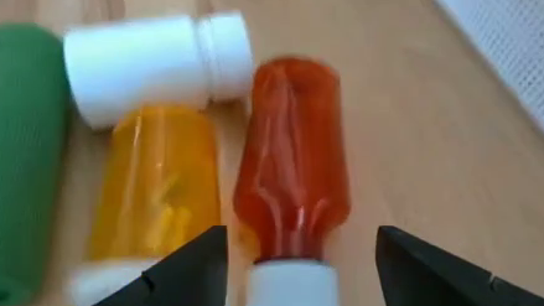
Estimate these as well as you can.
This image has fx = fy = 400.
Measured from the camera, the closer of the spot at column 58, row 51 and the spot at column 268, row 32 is the spot at column 58, row 51.
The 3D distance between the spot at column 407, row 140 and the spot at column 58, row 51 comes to 150 mm.
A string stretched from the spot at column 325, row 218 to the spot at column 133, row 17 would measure 154 mm.
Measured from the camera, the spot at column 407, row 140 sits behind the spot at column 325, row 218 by 45 mm.
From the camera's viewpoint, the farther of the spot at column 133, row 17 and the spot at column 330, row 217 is the spot at column 133, row 17.
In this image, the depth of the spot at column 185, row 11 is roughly 221 mm.
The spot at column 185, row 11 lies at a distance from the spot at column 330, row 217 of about 146 mm.
